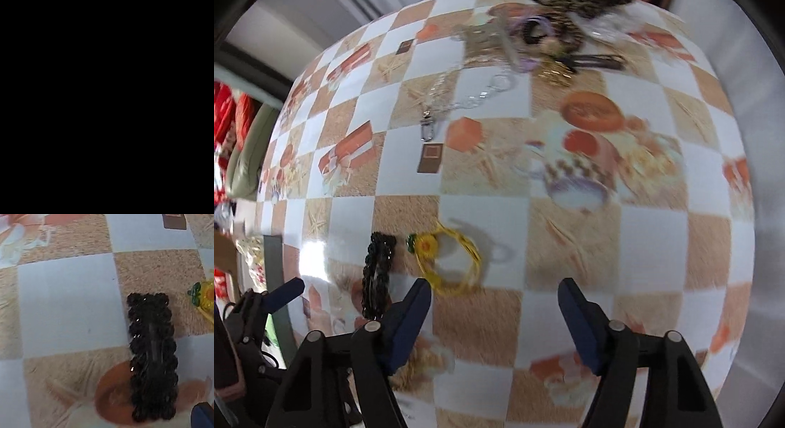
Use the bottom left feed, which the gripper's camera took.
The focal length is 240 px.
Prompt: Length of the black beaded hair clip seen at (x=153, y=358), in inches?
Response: 3.1 inches

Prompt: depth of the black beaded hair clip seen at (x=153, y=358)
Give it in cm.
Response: 13.6 centimetres

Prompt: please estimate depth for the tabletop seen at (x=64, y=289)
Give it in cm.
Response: 14.9 centimetres

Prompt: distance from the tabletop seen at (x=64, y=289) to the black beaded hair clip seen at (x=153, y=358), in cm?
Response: 7.0 centimetres

